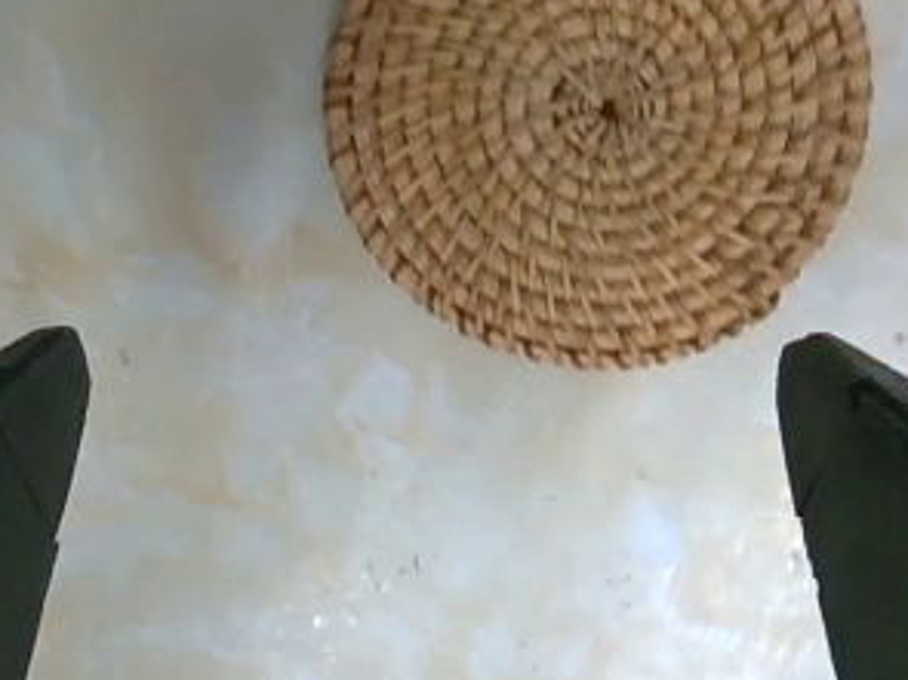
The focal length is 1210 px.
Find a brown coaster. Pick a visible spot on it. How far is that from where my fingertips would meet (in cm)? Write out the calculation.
Where the fingertips would meet: pixel (432, 366), depth ≈ 14.9 cm
Brown coaster: pixel (598, 69), depth ≈ 23.5 cm
Ahead = object depth − fingertip depth = 23.5 − 14.9 = 8.6 cm
Right of the fingertips ≈ 3.3 cm
Down from the fingertips ≈ -4.7 cm
Straight-line distance = √(ahead² + right² + down²) = √(8.6² + 3.3² + (-4.7)²) = 10.3 cm
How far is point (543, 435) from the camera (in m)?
0.250
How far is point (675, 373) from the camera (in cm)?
24.8
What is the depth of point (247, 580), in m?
0.256
